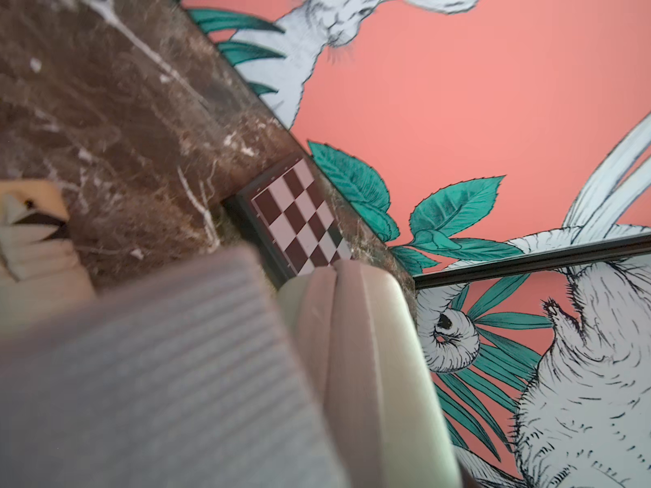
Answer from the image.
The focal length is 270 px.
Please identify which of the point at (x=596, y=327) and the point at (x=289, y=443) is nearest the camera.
the point at (x=289, y=443)

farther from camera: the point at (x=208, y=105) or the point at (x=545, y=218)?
the point at (x=545, y=218)

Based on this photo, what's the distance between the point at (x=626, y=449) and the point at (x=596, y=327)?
19.9 centimetres

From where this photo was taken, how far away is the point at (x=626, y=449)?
47.5 centimetres

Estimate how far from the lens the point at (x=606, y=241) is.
59.6 centimetres

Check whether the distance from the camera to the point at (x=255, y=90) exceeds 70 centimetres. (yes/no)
no

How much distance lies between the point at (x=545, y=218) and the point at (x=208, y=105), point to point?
66.5 centimetres

